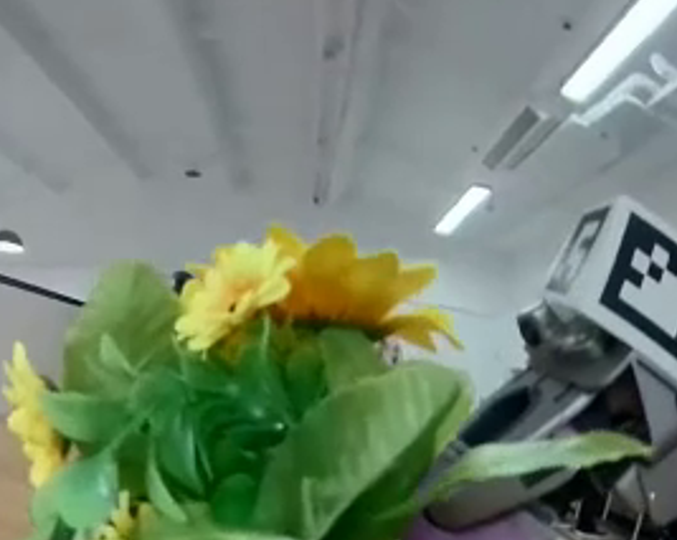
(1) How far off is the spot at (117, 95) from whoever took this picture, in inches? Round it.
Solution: 143 inches from the camera.
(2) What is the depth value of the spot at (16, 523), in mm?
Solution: It's about 149 millimeters away.
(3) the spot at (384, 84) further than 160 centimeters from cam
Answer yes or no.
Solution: Yes
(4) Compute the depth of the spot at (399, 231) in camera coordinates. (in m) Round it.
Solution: It's about 5.84 meters away.
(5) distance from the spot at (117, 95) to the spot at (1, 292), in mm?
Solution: My estimate is 4021 millimeters.
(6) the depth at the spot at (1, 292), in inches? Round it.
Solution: Close to 19 inches.
